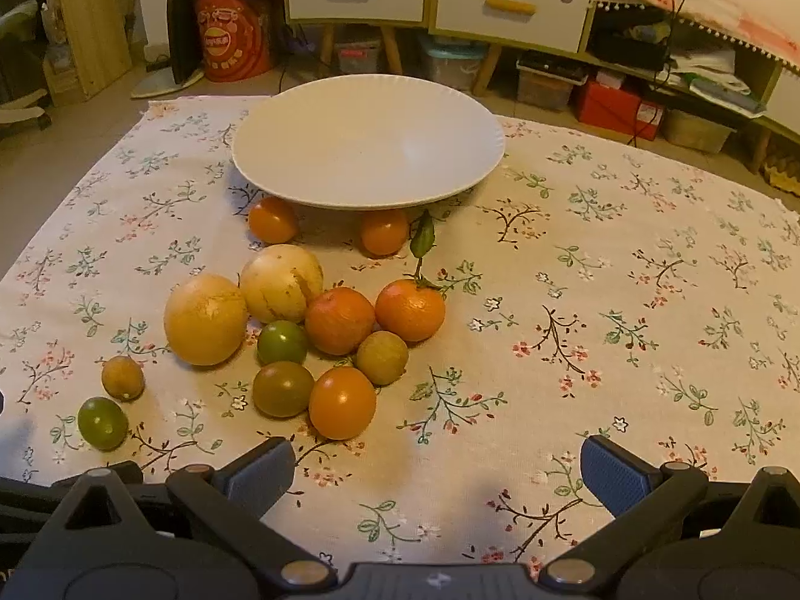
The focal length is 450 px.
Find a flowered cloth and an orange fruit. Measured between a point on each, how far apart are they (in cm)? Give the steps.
Flowered cloth: at (634, 297), depth ≈ 28.5 cm
Orange fruit: at (409, 308), depth ≈ 23.7 cm
Offset across the image ≈ 14.9 cm
Depth offset = 28.5 - 23.7 = 4.8 cm
Straight-line distance = √(offset across the image² + depth offset²) = √(14.9² + 4.8²) = 15.7 cm
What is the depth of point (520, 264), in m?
0.294
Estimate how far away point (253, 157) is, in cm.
29.5
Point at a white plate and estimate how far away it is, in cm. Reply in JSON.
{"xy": [355, 141], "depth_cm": 36.0}
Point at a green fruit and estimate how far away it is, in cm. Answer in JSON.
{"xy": [102, 423], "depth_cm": 18.5}
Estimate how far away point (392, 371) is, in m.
0.229
